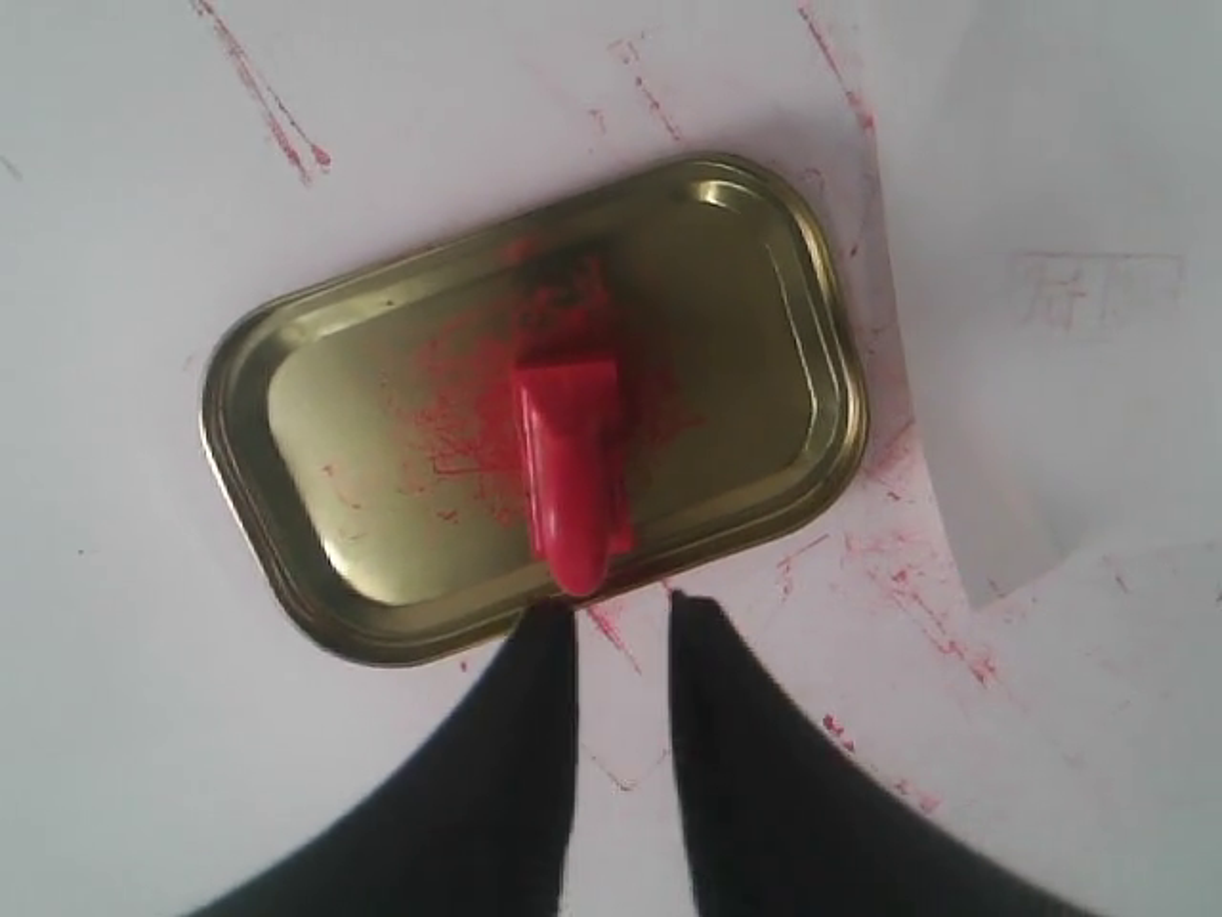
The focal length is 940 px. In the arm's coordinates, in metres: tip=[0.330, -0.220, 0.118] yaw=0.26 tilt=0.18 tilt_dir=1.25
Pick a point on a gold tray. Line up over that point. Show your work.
Gold tray: pixel (358, 425)
Spot straight below the gripper: (588, 526)
Error right in the image ≈ -0.048 m
Error up in the image ≈ 0.012 m
Image right, in the arm's axes = (cos(yaw), sin(yaw)) = (cos(0.26), sin(0.26)) = (0.966, 0.257)
Image up, in the arm's axes = (-sin(yaw), cos(yaw)) = (-0.257, 0.966)
Move = error right × image right + error up × image up = -0.048 × (0.966, 0.257) + 0.012 × (-0.257, 0.966) = (-0.049, -0.001) m
New position = tip + move = (0.330, -0.220) + (-0.049, -0.001) = (0.281, -0.221) m
Length of the move = √((-0.049)² + (-0.001)²) = 0.049 m
Lined up before moving (within 0.02 m)? 0.049 ≥ 0.02, so no
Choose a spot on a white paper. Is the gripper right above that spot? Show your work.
White paper: pixel (1051, 132)
Spot straight below the gripper: (588, 526)
Error right in the image ≈ 0.101 m
Error up in the image ≈ 0.073 m
Image right, in the arm's axes = (cos(yaw), sin(yaw)) = (cos(0.26), sin(0.26)) = (0.966, 0.257)
Image up, in the arm's axes = (-sin(yaw), cos(yaw)) = (-0.257, 0.966)
Move = error right × image right + error up × image up = 0.101 × (0.966, 0.257) + 0.073 × (-0.257, 0.966) = (0.079, 0.096) m
New position = tip + move = (0.330, -0.220) + (0.079, 0.096) = (0.409, -0.124) m
Length of the move = √(0.079² + 0.096²) = 0.124 m
Lined up (within 0.02 m)? 0.124 ≥ 0.02, so no
